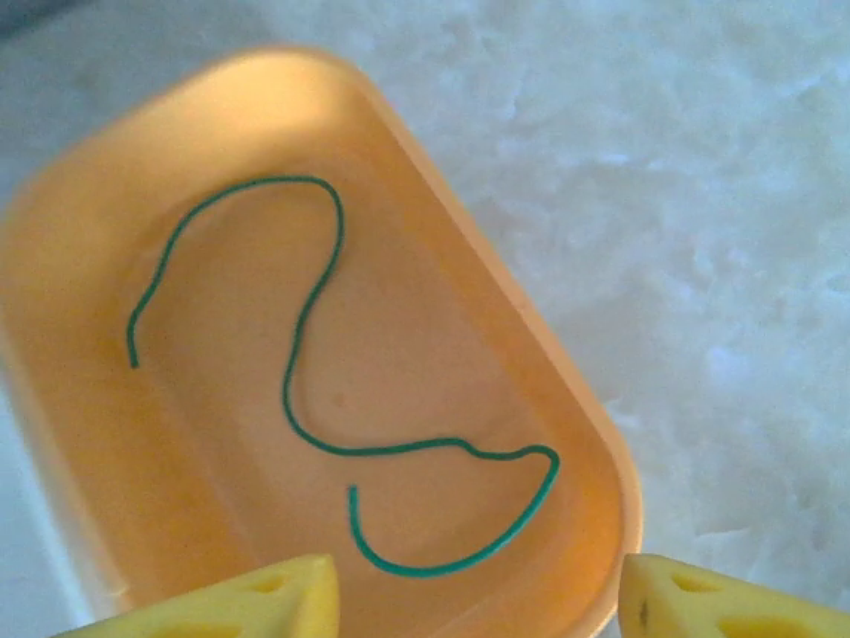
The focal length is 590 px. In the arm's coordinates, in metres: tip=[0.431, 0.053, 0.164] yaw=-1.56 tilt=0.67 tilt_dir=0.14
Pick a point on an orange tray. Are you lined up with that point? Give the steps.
Orange tray: at (446, 298)
Going straight down, the gripper lands at: (512, 526)
Offset right in the picture ~ -0.027 m
Offset up in the picture ~ 0.097 m
Picture right, in the arm's axes = (cos(yaw), sin(yaw)) = (cos(-1.56), sin(-1.56)) = (0.011, -1.000)
Picture up, in the arm's axes = (-sin(yaw), cos(yaw)) = (1.000, 0.011)
Move = offset right * picture right + offset up * picture up = -0.027 * (0.011, -1.000) + 0.097 * (1.000, 0.011) = (0.097, 0.028) m
New position = tip + move = (0.431, 0.053) + (0.097, 0.028) = (0.528, 0.081) m
Length of the move = sqrt(0.097**2 + 0.028**2) = 0.101 m
Lined up (within 0.02 m)? 0.101 >= 0.02, so no
